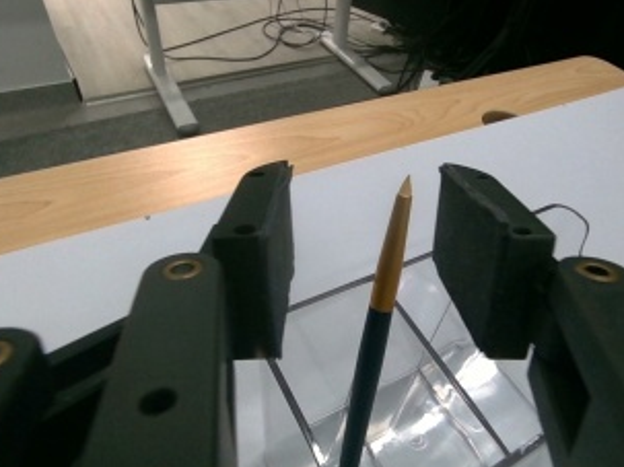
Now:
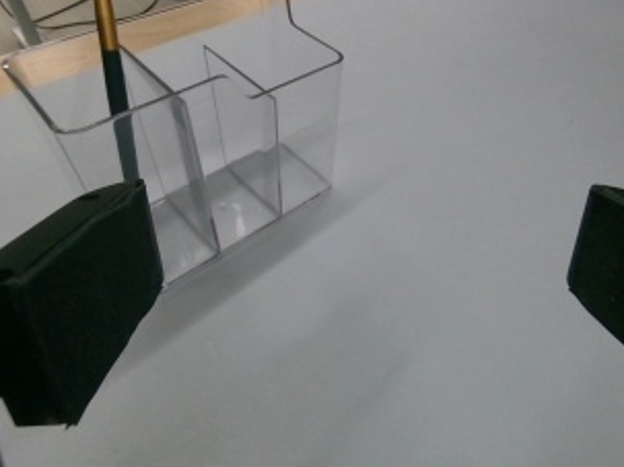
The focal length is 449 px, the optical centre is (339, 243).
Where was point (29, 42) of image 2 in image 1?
[158, 76]
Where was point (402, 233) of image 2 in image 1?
out of view
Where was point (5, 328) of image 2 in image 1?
on the gripper
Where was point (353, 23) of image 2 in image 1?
[545, 171]
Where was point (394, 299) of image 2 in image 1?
out of view
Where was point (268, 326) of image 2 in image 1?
out of view
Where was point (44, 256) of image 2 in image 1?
on the gripper
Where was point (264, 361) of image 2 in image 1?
out of view
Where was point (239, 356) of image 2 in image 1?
out of view
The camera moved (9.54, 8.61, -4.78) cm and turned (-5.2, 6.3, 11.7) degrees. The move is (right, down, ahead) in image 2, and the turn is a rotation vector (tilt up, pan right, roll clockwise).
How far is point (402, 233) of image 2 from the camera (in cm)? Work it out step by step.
Same point in image 1: out of view, so can't triangulate
Estimated depth ≈ 25.7 cm
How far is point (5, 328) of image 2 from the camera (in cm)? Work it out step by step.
Same point in image 1: it moves with the camera, so can't triangulate
Estimated depth ≈ 5.7 cm
